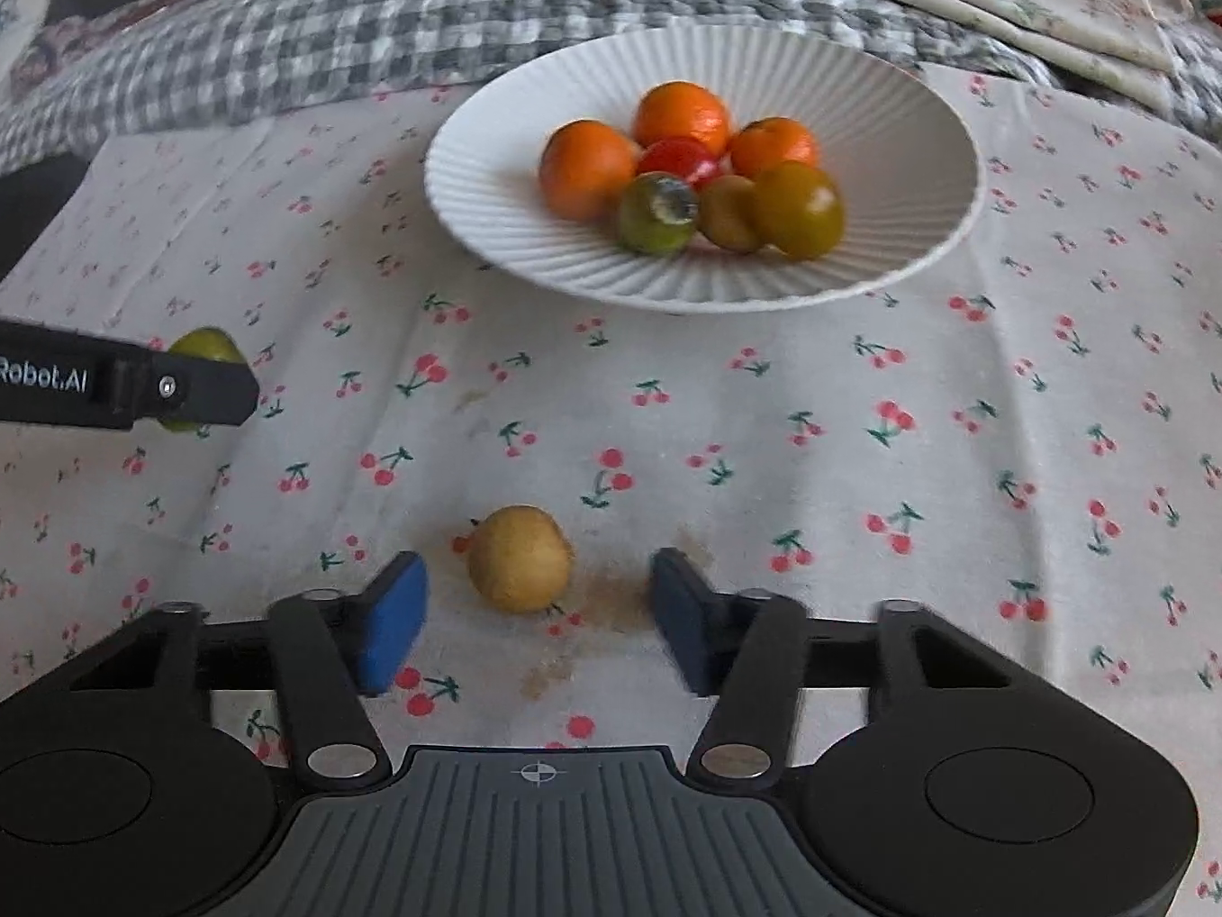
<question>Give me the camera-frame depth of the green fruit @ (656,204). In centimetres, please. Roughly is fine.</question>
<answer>20 cm</answer>
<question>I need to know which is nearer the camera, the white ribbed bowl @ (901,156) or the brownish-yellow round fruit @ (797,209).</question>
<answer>the brownish-yellow round fruit</answer>
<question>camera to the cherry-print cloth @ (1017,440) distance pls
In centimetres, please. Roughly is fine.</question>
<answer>17 cm</answer>
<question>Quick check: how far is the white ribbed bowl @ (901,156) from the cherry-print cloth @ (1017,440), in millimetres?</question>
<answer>121 mm</answer>
